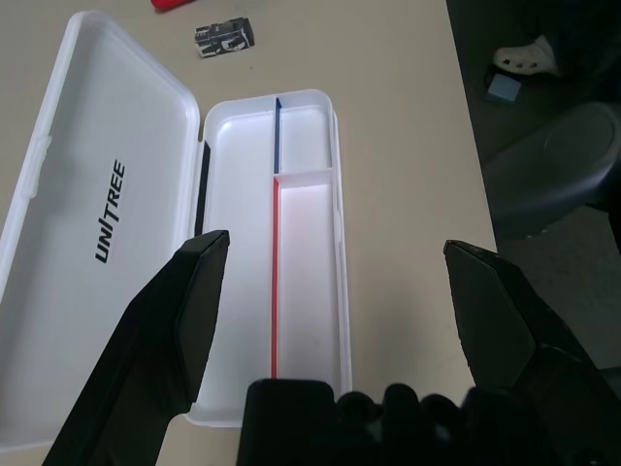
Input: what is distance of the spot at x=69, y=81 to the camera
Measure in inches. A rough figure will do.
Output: Roughly 7 inches.
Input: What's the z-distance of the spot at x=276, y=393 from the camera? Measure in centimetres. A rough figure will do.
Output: Roughly 6 centimetres.
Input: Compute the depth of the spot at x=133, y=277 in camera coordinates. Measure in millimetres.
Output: Roughly 193 millimetres.
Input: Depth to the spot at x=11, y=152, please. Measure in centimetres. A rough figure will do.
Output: Roughly 30 centimetres.
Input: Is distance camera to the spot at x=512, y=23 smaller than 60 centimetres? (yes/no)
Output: No.
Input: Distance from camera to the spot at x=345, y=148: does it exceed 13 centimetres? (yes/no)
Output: Yes.
